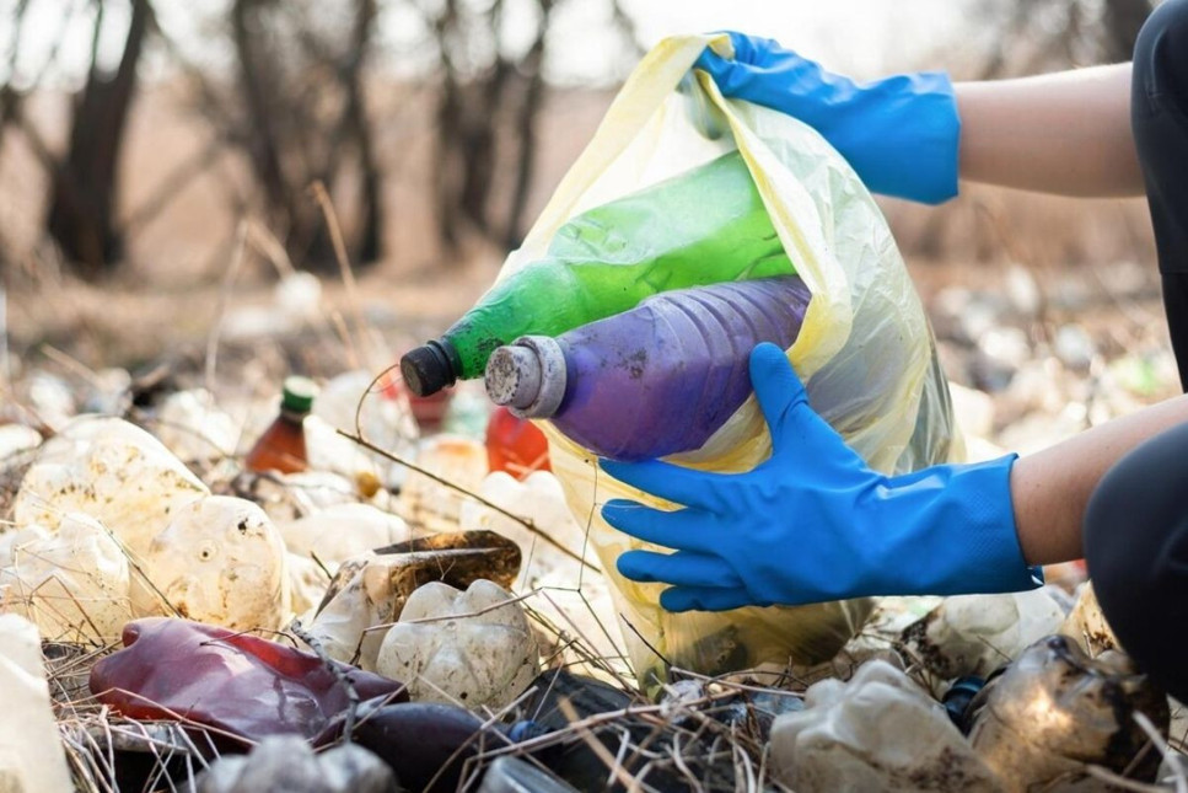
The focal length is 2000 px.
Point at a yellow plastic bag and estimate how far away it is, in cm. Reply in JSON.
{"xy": [829, 351], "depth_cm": 130.8}
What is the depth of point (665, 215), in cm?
136.8
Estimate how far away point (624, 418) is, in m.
1.232
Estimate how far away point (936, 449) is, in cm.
146.6
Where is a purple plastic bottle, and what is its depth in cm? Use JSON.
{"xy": [650, 366], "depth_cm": 121.6}
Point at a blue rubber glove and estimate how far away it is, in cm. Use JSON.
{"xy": [816, 518], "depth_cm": 127.8}
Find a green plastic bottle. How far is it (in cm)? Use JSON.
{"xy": [614, 266], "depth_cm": 131.9}
